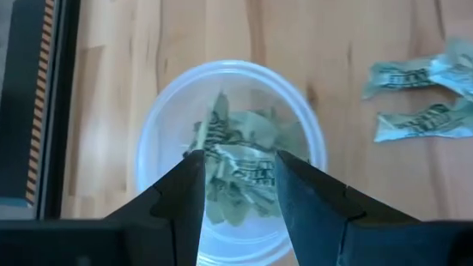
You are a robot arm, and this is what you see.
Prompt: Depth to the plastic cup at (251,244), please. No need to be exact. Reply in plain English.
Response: The plastic cup at (251,244) sits about 15cm away.

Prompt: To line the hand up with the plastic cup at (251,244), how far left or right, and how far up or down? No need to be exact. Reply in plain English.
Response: I'd say 1cm right and 6cm down.

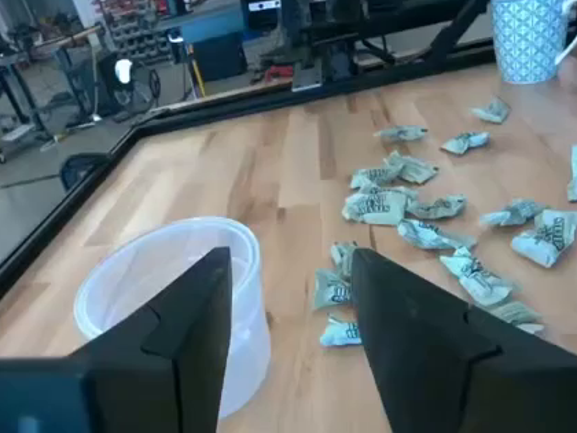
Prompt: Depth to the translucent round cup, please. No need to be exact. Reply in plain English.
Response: The translucent round cup sits about 23cm away.

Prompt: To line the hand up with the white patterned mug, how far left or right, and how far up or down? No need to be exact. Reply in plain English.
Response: I'd say 25cm right and 8cm up.

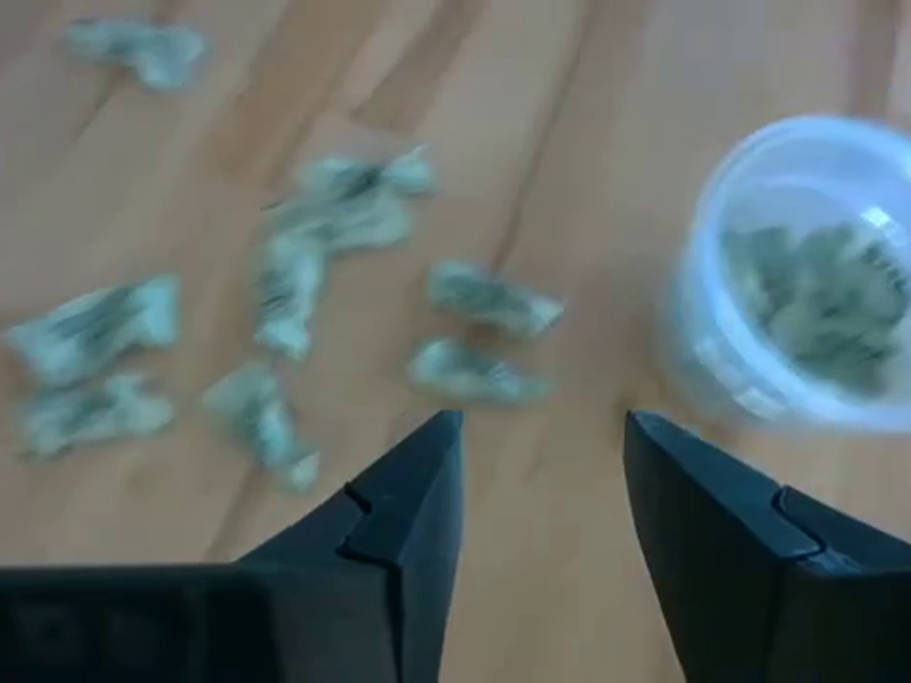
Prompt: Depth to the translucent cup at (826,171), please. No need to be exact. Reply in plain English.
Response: The translucent cup sits about 22cm away.

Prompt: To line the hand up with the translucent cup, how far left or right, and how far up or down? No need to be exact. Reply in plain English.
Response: I'd say 11cm right and 3cm up.

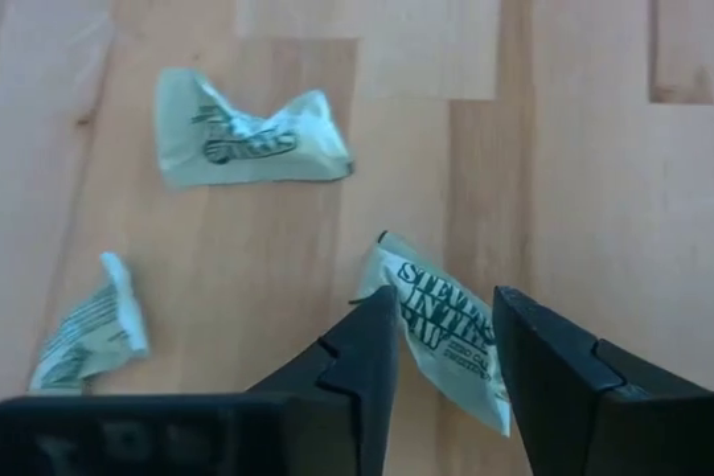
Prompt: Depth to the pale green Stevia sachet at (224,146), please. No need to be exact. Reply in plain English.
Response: The pale green Stevia sachet at (224,146) sits about 13cm away.

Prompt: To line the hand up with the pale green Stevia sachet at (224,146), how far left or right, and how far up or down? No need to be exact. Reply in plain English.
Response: I'd say 7cm left and 4cm up.

